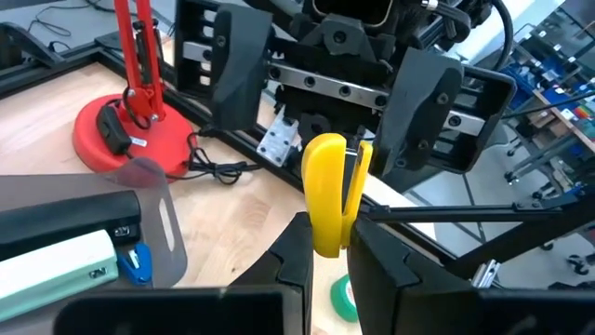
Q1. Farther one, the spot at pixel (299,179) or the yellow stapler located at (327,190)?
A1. The spot at pixel (299,179).

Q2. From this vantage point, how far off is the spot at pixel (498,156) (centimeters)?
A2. Approximately 454 cm.

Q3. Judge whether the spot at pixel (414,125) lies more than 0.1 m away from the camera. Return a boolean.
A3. True

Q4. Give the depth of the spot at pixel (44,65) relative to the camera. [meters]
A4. Approximately 0.39 m.

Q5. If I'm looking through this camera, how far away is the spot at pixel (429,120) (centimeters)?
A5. Approximately 15 cm.

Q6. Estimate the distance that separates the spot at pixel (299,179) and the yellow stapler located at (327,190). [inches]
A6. Approximately 17 in.

